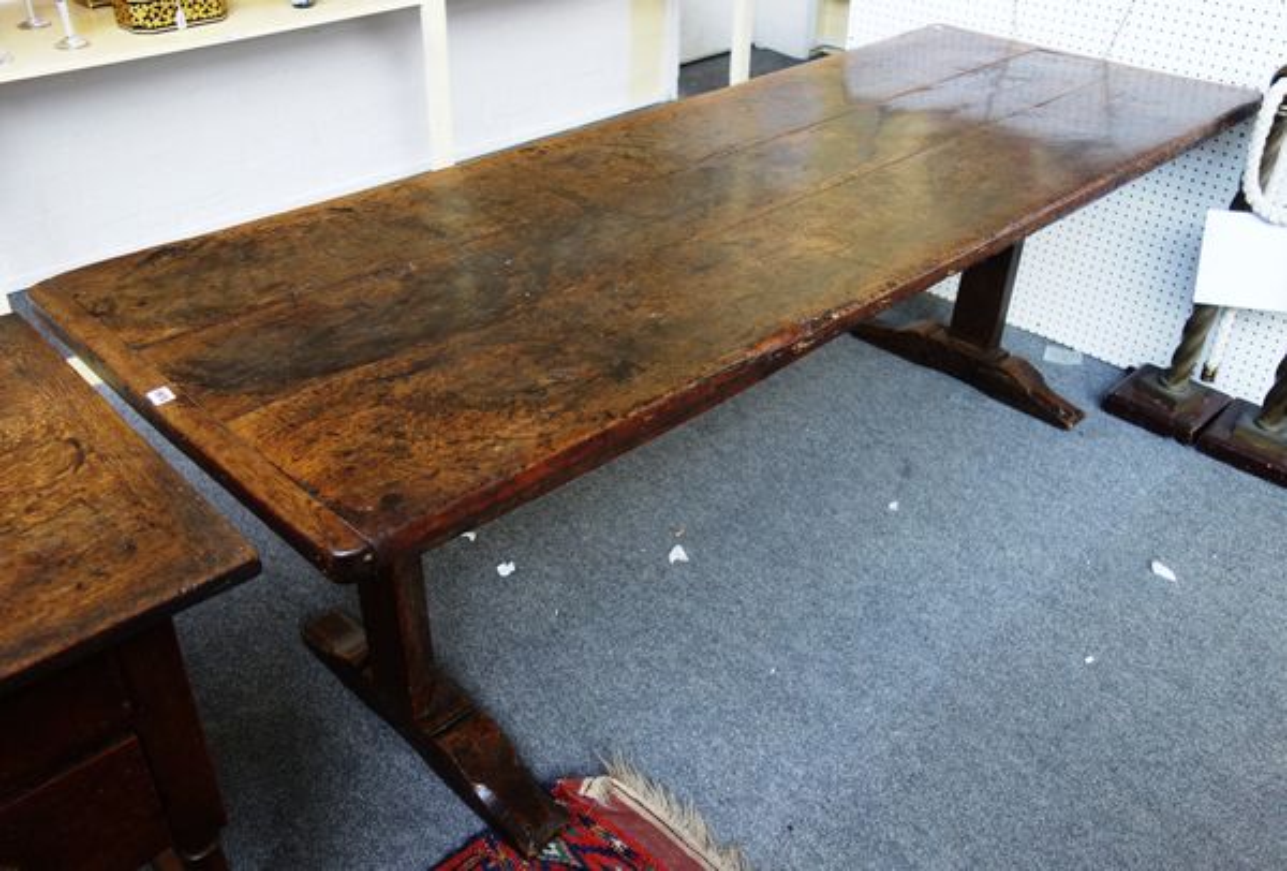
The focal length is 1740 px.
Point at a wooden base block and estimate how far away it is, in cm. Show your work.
Pixel: (449, 741)
Opposite edges: (314, 618), (554, 835)
Size in pixels = sqrt((554 - 314)**2 + (835 - 618)**2) = 324 px
True size ~ 50.0 cm
Depth = focal length * true size / size in pixels = 1740 * 50.0 / 324 = 268.5 cm
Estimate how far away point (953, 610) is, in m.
3.108
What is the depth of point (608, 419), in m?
2.249
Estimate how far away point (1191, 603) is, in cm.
315.1
